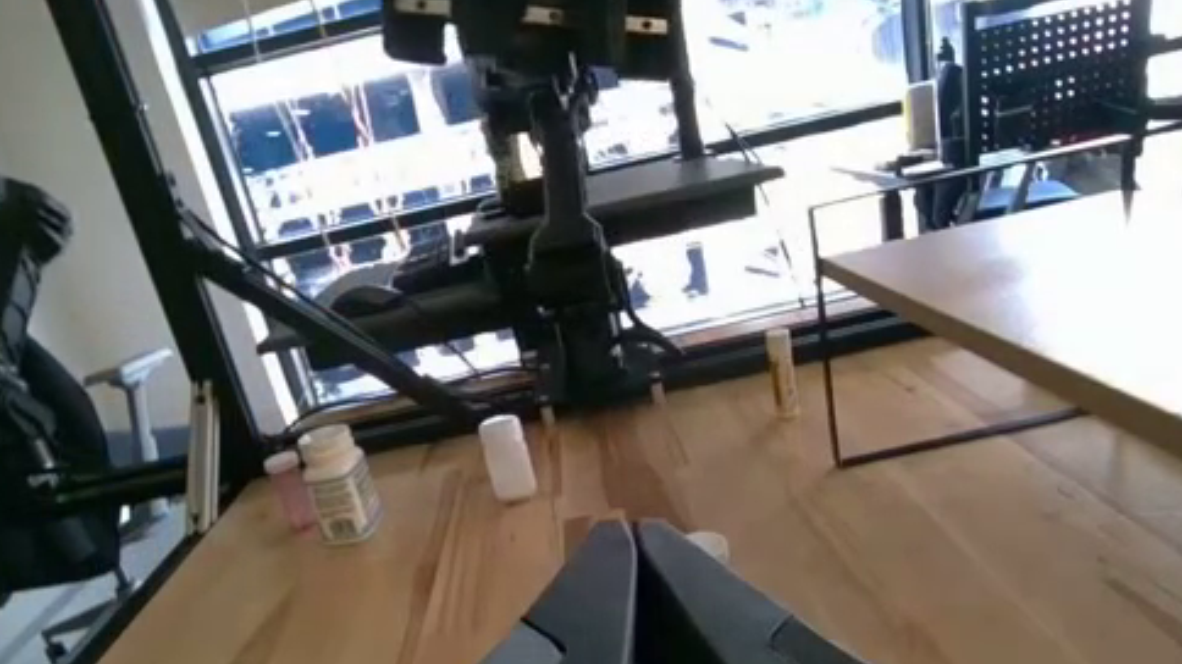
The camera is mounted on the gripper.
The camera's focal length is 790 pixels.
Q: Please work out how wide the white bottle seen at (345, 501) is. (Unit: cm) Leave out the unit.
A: 4.4
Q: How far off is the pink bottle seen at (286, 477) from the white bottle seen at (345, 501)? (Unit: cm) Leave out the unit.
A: 7.6
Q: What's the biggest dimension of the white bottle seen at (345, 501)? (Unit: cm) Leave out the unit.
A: 8.8
